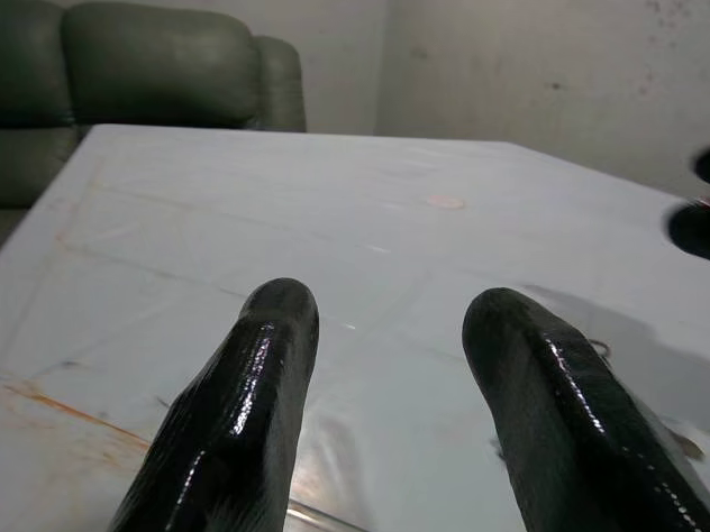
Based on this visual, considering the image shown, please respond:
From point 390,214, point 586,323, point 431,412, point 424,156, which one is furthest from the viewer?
point 424,156

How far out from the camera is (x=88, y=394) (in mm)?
202

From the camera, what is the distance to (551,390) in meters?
0.07

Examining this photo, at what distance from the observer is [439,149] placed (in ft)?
2.60

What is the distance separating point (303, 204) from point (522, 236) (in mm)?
218

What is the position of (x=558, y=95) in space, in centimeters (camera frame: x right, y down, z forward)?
(44.1, -36.9, 96.6)

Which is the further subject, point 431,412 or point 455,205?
point 455,205

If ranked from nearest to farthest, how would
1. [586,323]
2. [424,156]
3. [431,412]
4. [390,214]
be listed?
1. [431,412]
2. [586,323]
3. [390,214]
4. [424,156]

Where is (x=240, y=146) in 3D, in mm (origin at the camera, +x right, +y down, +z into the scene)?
(-175, -184, 695)

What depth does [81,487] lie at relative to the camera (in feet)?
0.53

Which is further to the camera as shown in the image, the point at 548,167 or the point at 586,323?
the point at 548,167

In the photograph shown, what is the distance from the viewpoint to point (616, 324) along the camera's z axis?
11.83 inches

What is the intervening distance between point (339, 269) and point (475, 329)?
9.44 inches

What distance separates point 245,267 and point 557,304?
0.22 meters

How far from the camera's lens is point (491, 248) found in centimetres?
39.8

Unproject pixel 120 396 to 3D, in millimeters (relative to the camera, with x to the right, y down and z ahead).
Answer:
(-105, 59, 203)

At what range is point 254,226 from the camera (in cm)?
39.6

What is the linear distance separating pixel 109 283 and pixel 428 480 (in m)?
0.23

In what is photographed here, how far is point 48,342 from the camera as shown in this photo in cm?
23.1

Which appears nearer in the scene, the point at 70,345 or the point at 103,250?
the point at 70,345

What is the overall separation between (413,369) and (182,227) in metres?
0.24

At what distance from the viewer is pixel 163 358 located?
22.8cm

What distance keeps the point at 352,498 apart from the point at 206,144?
0.63 m
